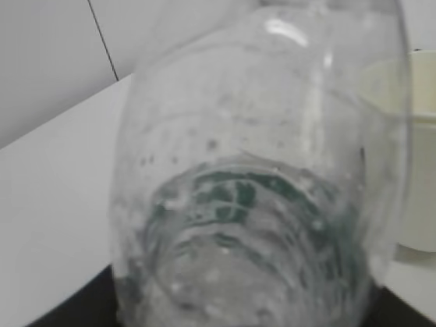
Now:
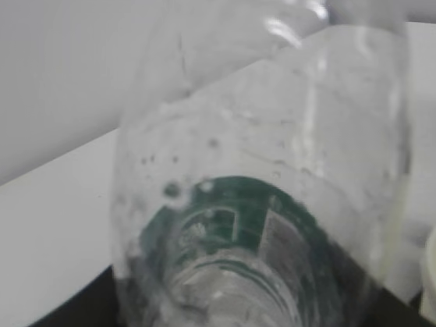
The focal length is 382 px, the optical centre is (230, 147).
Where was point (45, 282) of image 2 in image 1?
out of view
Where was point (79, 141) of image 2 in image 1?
[1, 140]
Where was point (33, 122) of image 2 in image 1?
out of view
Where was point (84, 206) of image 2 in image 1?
[7, 205]
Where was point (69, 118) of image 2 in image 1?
out of view
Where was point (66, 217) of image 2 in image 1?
out of view
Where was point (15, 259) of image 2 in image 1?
out of view
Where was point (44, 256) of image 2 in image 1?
out of view
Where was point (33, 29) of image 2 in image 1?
out of view
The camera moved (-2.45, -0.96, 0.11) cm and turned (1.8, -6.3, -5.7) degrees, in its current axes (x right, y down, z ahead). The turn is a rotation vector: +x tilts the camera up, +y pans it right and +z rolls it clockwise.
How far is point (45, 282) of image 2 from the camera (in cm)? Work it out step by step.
In image 1: out of view, so can't triangulate
Depth by eye ≈ 25.5 cm
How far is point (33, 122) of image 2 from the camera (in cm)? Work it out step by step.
In image 1: out of view, so can't triangulate
Depth by eye ≈ 38.8 cm
